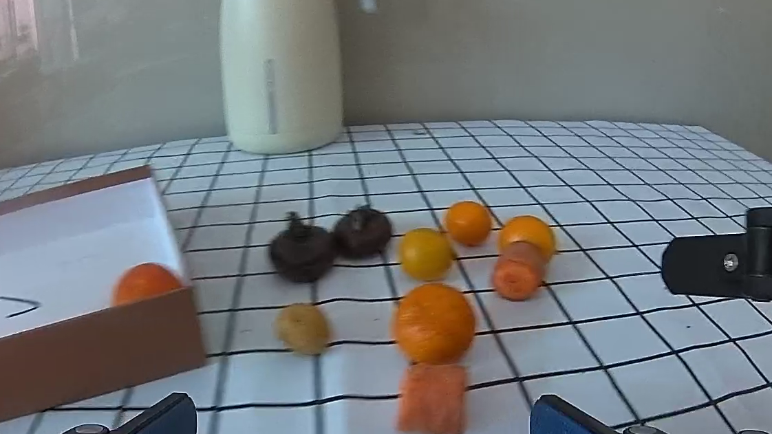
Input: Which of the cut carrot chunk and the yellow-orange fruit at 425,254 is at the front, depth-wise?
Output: cut carrot chunk
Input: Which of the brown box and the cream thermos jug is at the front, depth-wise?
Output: brown box
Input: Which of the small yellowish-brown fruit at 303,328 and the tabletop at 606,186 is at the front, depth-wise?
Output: small yellowish-brown fruit
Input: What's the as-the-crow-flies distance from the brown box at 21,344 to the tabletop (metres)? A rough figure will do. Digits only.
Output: 0.47
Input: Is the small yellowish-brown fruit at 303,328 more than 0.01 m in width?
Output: Yes
